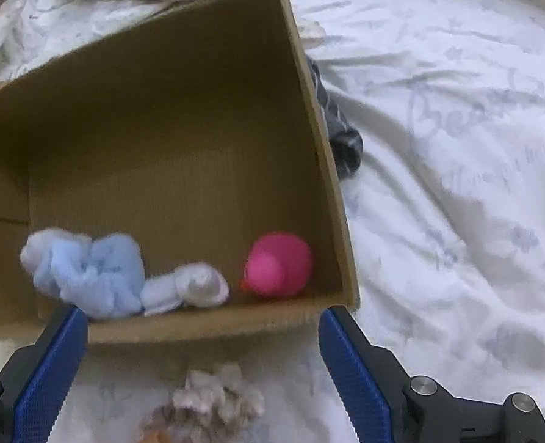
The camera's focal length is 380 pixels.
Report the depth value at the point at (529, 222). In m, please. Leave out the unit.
0.235

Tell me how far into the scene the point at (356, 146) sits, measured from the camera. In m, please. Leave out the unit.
0.293

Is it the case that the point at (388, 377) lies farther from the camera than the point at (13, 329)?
no

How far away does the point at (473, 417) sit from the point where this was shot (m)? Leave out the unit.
0.071

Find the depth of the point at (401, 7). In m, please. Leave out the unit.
0.393

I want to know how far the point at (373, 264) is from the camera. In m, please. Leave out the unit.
0.265

